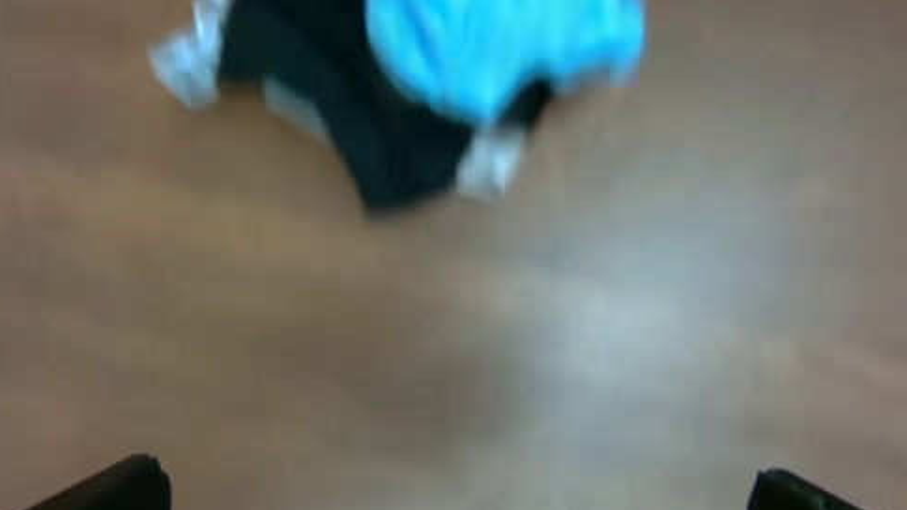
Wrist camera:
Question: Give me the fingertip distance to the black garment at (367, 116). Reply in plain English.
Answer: Straight-line range from the fingertips to the black garment at (367, 116): 12.3 inches.

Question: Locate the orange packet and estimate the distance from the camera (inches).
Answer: I can't answer that: there isn't an orange packet in the photo.

